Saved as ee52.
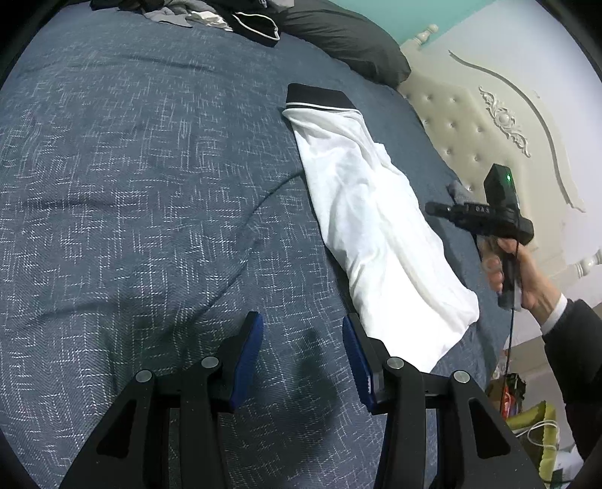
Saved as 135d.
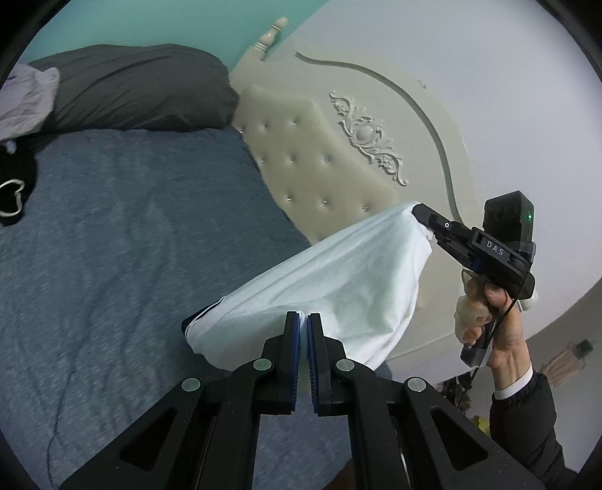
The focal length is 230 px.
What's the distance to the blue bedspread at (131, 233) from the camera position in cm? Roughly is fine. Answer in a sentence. The camera is separated from the blue bedspread at (131, 233) by 43 cm.
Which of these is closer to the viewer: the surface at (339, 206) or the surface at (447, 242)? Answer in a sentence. Of the surface at (339, 206) and the surface at (447, 242), the one in front from the camera's view is the surface at (447, 242).
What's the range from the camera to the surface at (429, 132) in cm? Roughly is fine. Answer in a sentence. Seen from the camera, the surface at (429, 132) lies at a depth of 50 cm.
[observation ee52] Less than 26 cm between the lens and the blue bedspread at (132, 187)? yep
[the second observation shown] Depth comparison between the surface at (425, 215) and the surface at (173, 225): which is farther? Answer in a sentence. Looking at the surface at (425, 215) and the surface at (173, 225), the one further back is the surface at (173, 225).
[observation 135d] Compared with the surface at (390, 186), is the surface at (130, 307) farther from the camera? nope
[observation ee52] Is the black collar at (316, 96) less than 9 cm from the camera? nope
